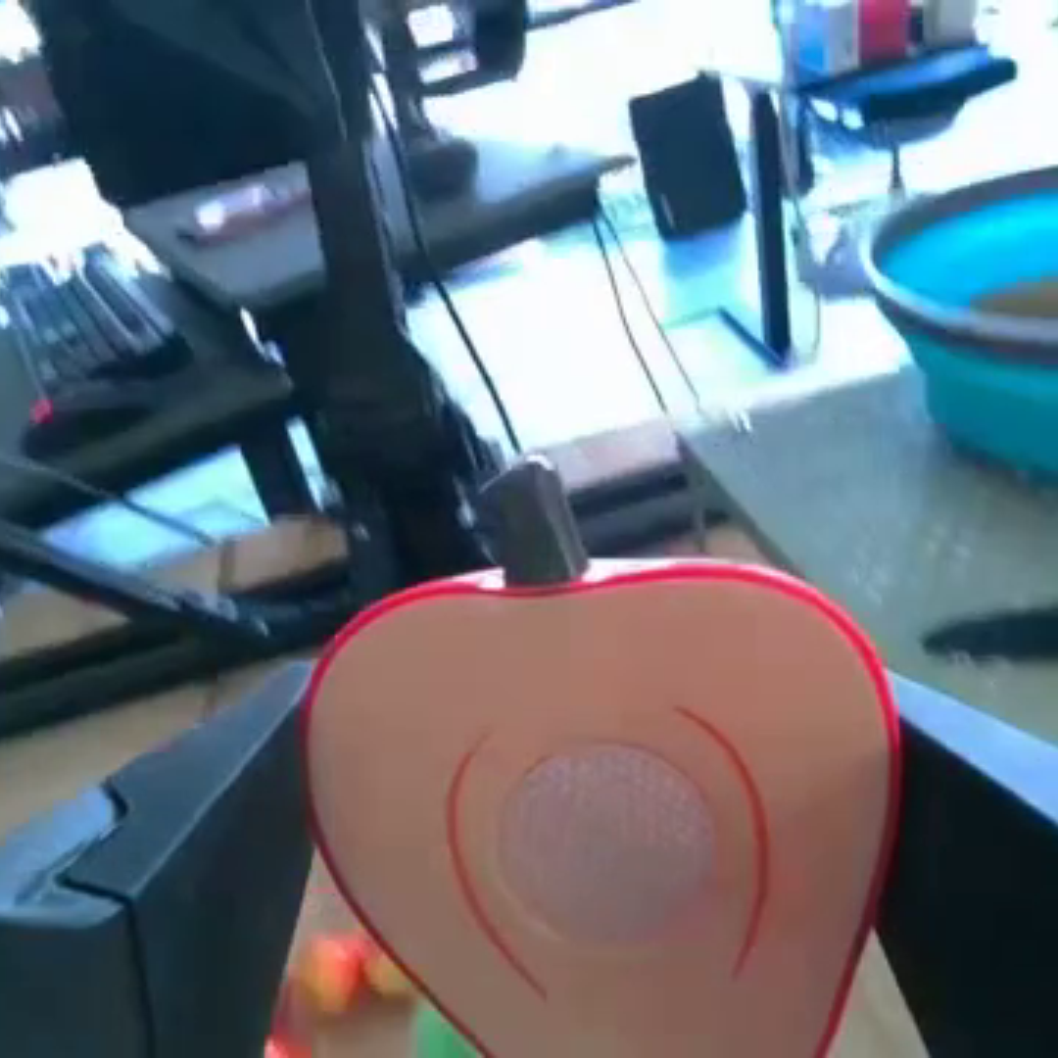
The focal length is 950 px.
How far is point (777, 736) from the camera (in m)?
0.085
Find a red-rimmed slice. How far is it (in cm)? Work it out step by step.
Location: (603, 753)
Opposite edges: (312, 809), (894, 809)
Size in the image = 894 - 312 = 582 px
Physical size ≈ 5.4 cm
Distance = focal length * physical size / size in the image = 950 * 5.4 / 582 = 8.8 cm
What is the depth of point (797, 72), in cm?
209.0
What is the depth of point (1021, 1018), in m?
0.070
